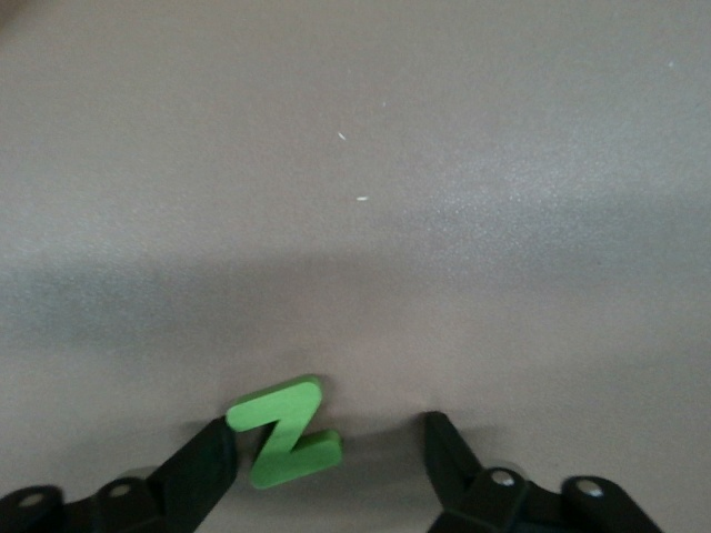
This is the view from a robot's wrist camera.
estimated depth of the surface at (166, 114): 6 inches
the surface at (483, 416) depth from viewpoint: 6 inches
the surface at (176, 298) to the surface at (647, 505) straight line: 7 inches
the surface at (694, 252) depth estimate: 6 inches
depth to the surface at (657, 128): 6 inches
point-to-point distance the surface at (657, 128)–the surface at (694, 252): 2 inches
straight-line distance the surface at (166, 114) to the surface at (483, 416): 6 inches
